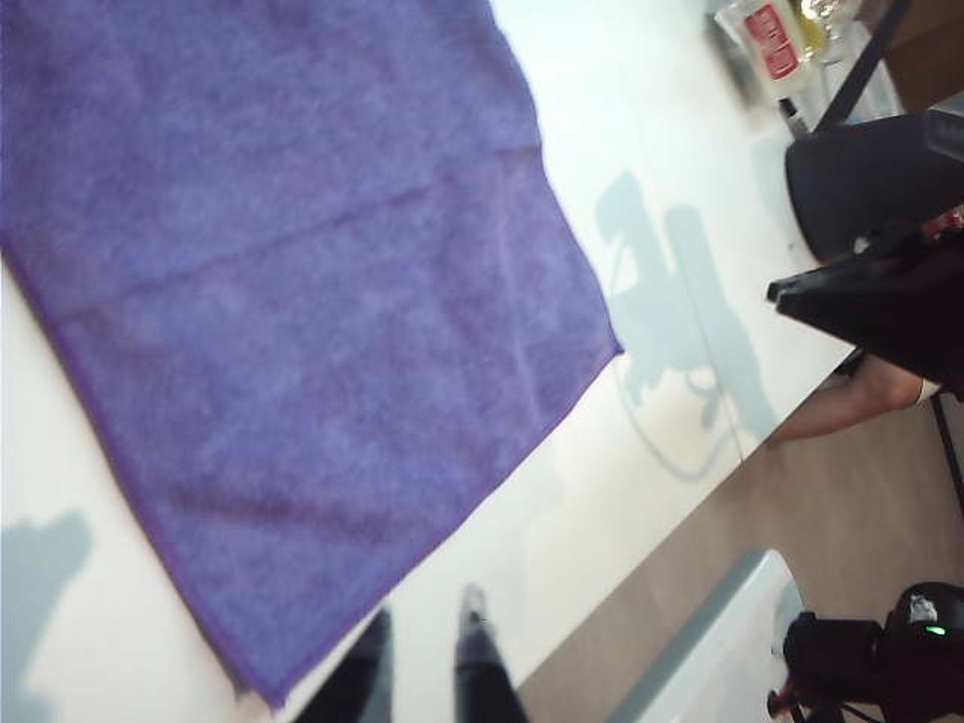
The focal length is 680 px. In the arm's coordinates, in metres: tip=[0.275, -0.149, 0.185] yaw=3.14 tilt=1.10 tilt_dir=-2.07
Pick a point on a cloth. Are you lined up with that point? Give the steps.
Cloth: pixel (288, 302)
Going straight down, the gripper lands at: (93, 634)
Gap right in the image ~ 0.039 m
Gap up in the image ~ 0.121 m
Image right, in the arm's axes = (cos(yaw), sin(yaw)) = (cos(3.14), sin(3.14)) = (-1.000, 0.002)
Image up, in the arm's axes = (-sin(yaw), cos(yaw)) = (-0.002, -1.000)
Move = gap right * image right + gap up * image up = 0.039 * (-1.000, 0.002) + 0.121 * (-0.002, -1.000) = (-0.039, -0.121) m
Goal = tip + move = (0.275, -0.149) + (-0.039, -0.121) = (0.236, -0.270) m
Distance to move = sqrt((-0.039)**2 + (-0.121)**2) = 0.127 m
Lined up (within 0.02 m)? 0.127 >= 0.02, so no
